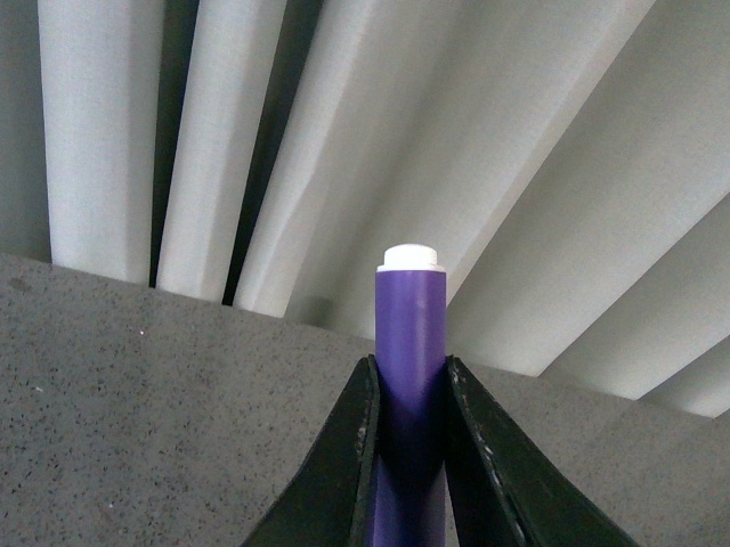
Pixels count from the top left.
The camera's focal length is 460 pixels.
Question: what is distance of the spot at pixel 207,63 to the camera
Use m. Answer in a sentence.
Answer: Relative to the camera, the spot at pixel 207,63 sits at a depth of 0.251 m.

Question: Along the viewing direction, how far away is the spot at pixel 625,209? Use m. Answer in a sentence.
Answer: From the viewpoint of this photo, the spot at pixel 625,209 is 0.334 m away.

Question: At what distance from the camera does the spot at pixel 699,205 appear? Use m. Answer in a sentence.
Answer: From the viewpoint of this photo, the spot at pixel 699,205 is 0.313 m away.

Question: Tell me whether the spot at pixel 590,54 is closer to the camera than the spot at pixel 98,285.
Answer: Yes

